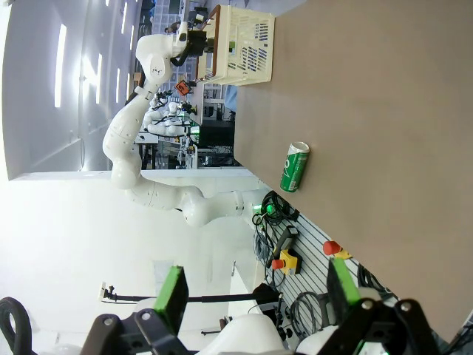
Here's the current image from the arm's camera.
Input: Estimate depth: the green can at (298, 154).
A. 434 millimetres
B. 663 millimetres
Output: B
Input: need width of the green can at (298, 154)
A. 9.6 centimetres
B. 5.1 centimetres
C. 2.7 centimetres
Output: B
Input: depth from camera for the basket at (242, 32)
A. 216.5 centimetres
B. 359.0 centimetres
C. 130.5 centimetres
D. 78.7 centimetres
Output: D
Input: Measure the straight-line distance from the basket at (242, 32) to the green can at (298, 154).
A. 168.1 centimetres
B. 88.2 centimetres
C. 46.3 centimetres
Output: C
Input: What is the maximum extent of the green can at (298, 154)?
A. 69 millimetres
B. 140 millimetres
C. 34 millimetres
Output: B
